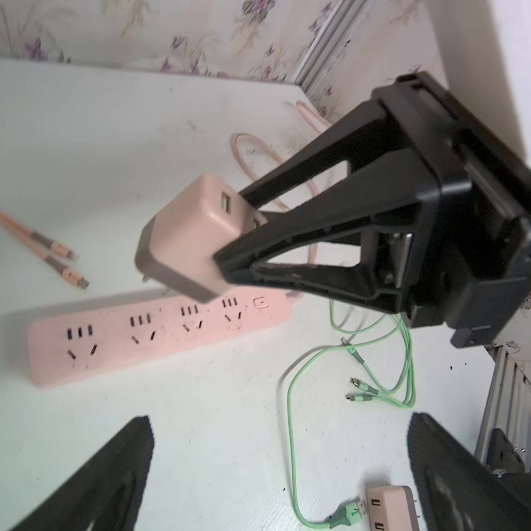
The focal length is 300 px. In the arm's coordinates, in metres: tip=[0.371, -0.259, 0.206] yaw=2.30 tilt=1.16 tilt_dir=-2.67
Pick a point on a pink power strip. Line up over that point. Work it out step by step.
Pink power strip: pixel (85, 344)
Going straight down, the gripper lands at: (152, 465)
Error right in the image ≈ -0.072 m
Error up in the image ≈ 0.070 m
Image right, in the arm's axes = (cos(yaw), sin(yaw)) = (cos(2.30), sin(2.30)) = (-0.666, 0.746)
Image up, in the arm's axes = (-sin(yaw), cos(yaw)) = (-0.746, -0.666)
Move = error right × image right + error up × image up = -0.072 × (-0.666, 0.746) + 0.070 × (-0.746, -0.666) = (-0.004, -0.100) m
New position = tip + move = (0.371, -0.259) + (-0.004, -0.100) = (0.367, -0.359) m
Length of the move = √((-0.004)² + (-0.100)²) = 0.100 m
Already lined up (within 0.02 m)? 0.100 ≥ 0.02, so no
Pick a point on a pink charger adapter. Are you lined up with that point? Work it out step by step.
Pink charger adapter: pixel (209, 214)
Going straight down, the gripper lands at: (152, 465)
Error right in the image ≈ -0.037 m (as if seen from straight overhead; perspective puts the point's pixel right of the landing spot)
Error up in the image ≈ 0.065 m
Image right, in the arm's axes = (cos(yaw), sin(yaw)) = (cos(2.30), sin(2.30)) = (-0.666, 0.746)
Image up, in the arm's axes = (-sin(yaw), cos(yaw)) = (-0.746, -0.666)
Move = error right × image right + error up × image up = -0.037 × (-0.666, 0.746) + 0.065 × (-0.746, -0.666) = (-0.024, -0.071) m
New position = tip + move = (0.371, -0.259) + (-0.024, -0.071) = (0.347, -0.330) m
Length of the move = √((-0.024)² + (-0.071)²) = 0.075 m
Lined up (within 0.02 m)? 0.075 ≥ 0.02, so no
